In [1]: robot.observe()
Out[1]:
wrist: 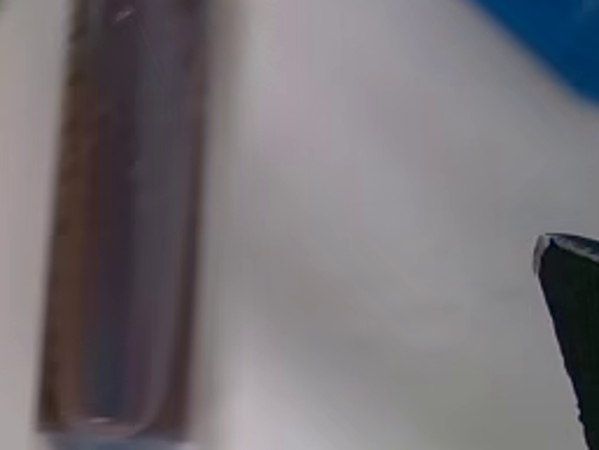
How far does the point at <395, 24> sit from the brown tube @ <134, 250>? about 7.8 cm
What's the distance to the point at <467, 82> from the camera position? about 19.6 cm
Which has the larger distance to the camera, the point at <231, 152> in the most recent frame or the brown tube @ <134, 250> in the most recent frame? the point at <231, 152> in the most recent frame
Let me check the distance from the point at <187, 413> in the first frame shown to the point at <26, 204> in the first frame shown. about 5.8 cm
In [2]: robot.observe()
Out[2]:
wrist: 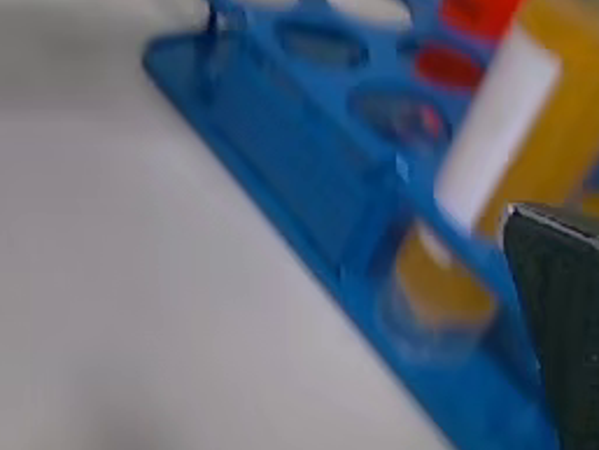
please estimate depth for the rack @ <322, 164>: about 24.5 cm
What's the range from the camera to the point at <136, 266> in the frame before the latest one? about 15.7 cm
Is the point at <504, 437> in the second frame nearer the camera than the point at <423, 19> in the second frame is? yep
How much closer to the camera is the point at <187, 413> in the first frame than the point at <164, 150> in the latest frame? 12.5 cm
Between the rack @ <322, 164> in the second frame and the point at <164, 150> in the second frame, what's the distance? about 5.9 cm
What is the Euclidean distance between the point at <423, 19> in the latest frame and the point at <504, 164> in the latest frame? about 9.2 cm
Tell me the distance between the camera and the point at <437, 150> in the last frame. about 23.8 cm
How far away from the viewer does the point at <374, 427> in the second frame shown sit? about 22.4 cm
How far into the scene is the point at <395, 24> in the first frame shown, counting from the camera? about 19.8 cm
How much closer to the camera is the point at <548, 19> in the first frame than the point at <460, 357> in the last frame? 4.6 cm
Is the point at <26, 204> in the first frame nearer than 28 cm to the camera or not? yep
